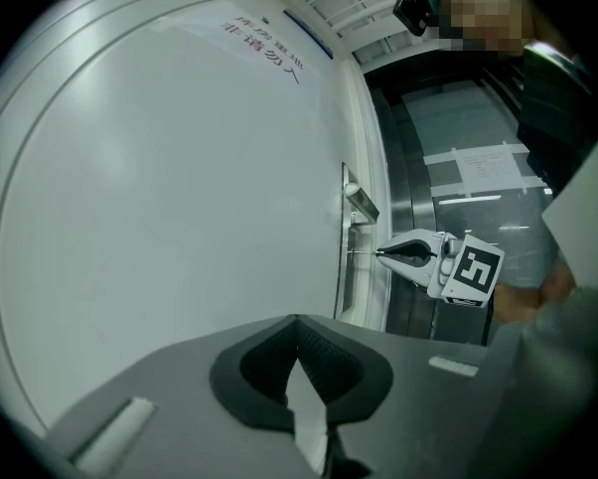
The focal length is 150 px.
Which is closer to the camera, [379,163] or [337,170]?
[337,170]

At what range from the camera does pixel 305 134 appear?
22.3 cm

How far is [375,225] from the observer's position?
0.352m

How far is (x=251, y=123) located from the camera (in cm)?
15.1

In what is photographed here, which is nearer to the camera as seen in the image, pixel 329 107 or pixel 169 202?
pixel 169 202

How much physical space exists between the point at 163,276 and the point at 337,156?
0.351 metres

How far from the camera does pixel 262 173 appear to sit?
0.164 metres

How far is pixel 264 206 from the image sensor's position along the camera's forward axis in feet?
0.544

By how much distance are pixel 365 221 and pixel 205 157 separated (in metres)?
0.283

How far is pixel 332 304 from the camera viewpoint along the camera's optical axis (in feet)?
0.859

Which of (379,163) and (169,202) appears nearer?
(169,202)

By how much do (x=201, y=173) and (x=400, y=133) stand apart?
0.997 m

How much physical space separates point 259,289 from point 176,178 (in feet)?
0.444

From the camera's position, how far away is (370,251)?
330 mm

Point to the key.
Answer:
[362,252]

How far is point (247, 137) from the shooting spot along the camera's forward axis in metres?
0.148

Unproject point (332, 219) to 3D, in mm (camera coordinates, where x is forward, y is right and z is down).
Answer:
(268, 61, -37)

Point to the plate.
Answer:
(347, 239)

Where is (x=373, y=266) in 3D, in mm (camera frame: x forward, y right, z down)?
(331, 176, 64)
